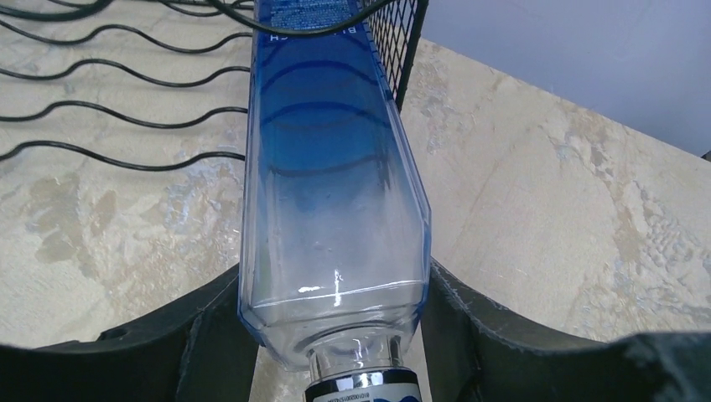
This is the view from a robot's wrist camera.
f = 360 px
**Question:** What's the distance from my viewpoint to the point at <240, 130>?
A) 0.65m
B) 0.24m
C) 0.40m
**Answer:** B

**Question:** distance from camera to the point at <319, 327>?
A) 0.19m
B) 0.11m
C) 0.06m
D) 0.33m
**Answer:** B

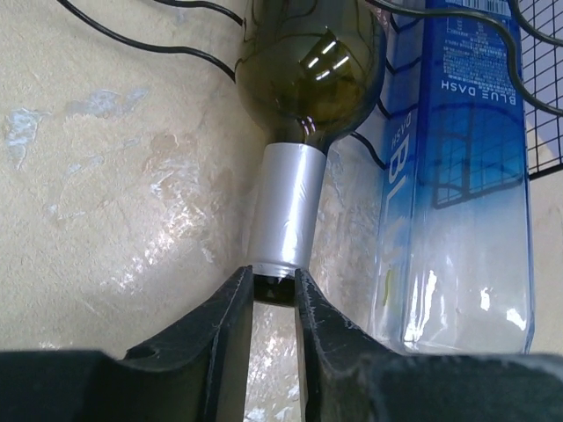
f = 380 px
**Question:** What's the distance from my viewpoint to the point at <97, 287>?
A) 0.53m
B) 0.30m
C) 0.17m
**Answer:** C

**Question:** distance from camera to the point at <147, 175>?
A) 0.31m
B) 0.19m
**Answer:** B

